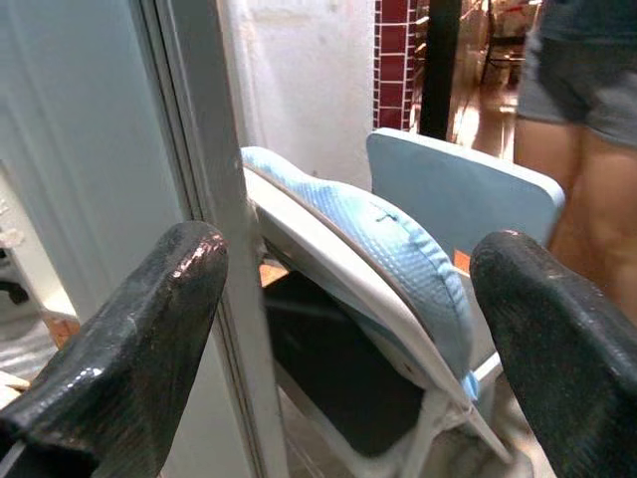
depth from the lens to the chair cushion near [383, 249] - 354 mm
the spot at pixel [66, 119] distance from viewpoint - 226 mm
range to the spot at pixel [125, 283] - 71 mm
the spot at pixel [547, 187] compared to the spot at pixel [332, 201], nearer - The spot at pixel [332, 201]
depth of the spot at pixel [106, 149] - 242 mm
